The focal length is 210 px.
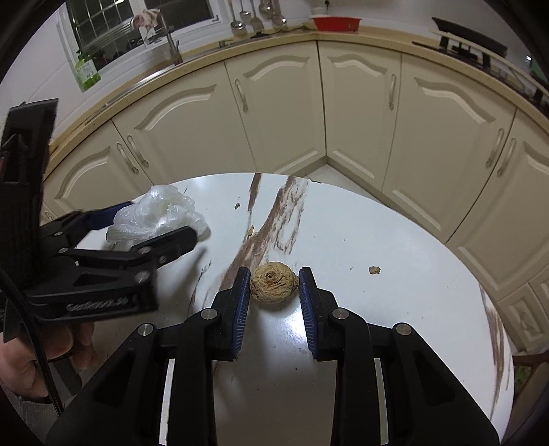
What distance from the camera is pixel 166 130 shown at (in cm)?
62.5

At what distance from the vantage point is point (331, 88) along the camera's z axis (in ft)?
2.568

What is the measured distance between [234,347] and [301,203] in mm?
129

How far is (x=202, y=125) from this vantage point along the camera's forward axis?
69.3 cm

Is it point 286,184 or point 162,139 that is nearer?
point 286,184

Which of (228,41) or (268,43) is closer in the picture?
(268,43)

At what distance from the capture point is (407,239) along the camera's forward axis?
0.440ft

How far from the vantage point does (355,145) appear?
0.899 metres

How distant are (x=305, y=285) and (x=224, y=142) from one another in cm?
79.9

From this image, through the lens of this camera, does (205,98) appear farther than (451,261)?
Yes

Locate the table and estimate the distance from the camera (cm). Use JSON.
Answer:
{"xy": [377, 240], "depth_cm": 13.9}

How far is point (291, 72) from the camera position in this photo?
2.349ft

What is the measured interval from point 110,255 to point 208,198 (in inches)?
4.52

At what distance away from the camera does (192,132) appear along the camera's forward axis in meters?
0.687

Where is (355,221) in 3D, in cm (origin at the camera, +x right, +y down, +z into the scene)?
(6.3, 0.0, 15.3)

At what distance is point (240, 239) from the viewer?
16.3 cm

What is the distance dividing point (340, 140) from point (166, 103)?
806mm

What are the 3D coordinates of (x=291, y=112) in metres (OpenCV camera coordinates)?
(0.085, -0.485, 0.855)
